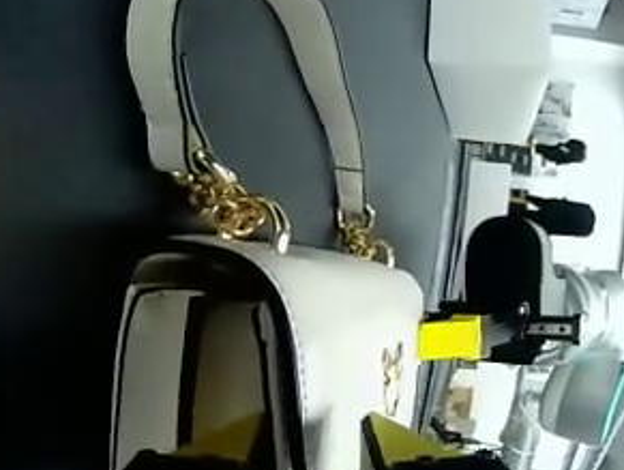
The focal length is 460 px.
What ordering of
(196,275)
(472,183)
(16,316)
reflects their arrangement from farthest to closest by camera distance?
(472,183) → (196,275) → (16,316)

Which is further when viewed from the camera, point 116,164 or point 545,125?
point 545,125

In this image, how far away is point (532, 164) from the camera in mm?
4765

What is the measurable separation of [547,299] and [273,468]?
304 mm

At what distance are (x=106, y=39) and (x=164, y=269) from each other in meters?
0.062

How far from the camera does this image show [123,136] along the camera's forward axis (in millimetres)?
114

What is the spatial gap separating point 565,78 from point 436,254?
5150 millimetres

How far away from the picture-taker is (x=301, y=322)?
107 millimetres

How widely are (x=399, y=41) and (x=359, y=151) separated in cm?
20.2

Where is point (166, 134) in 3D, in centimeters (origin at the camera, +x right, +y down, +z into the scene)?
(-3.9, -2.8, 11.7)

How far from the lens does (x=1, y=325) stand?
3.30 inches

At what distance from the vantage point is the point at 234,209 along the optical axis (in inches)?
5.38

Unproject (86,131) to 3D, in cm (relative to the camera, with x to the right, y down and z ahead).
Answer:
(-5.6, -2.6, 10.2)

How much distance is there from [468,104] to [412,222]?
0.687 ft

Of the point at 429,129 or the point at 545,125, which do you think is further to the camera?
the point at 545,125

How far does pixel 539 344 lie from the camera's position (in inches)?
11.87

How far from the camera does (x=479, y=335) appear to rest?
270mm

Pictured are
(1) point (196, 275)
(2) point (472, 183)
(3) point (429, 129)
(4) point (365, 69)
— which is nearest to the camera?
(1) point (196, 275)

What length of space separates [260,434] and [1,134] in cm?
8.7

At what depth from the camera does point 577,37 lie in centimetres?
414.2

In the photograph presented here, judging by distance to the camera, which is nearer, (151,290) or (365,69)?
(151,290)

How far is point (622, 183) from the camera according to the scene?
174.08 inches

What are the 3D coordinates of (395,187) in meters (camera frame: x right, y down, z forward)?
(0.080, -0.046, 0.430)
